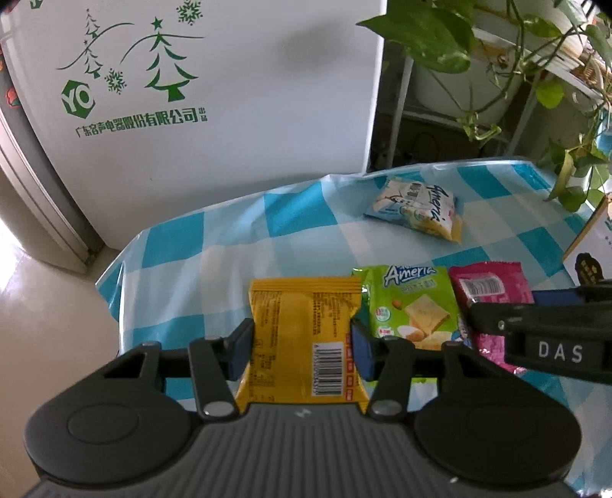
Prompt: How much greater is the camera distance to point (x=386, y=146) than to point (x=266, y=246)?
(1) 0.282m
(2) 0.086m
(3) 0.047m
(4) 0.156m
Response: (1)

Prompt: How far away from the viewer does point (x=516, y=102) sit?
(1) 1.372m
(2) 2.667m
(3) 0.706m
(4) 0.363m
Response: (4)

Prompt: Let me know the depth of point (x=126, y=241).
(1) 0.489m
(2) 0.912m
Response: (1)

